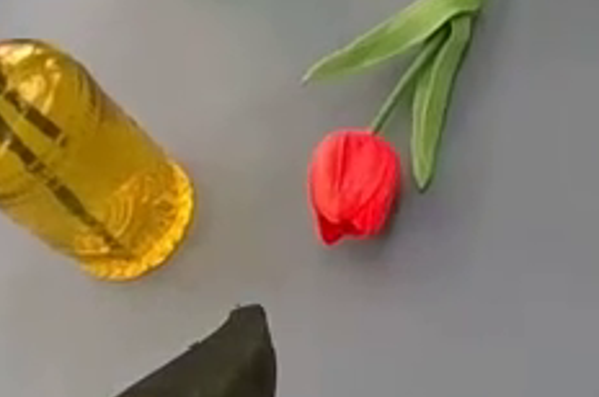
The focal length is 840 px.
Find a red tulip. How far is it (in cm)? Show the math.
Location: (349, 171)
Opposite edges: (353, 130), (353, 235)
Span in pixels = 235 - 130 = 105 px
Actual span: about 4.2 cm
Depth = focal length * actual span / span in pixels = 840 * 4.2 / 105 = 33.6 cm
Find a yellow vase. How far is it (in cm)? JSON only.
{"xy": [40, 145], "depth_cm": 30.0}
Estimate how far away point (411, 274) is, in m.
0.320
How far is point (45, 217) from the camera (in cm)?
31.9
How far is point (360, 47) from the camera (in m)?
0.361
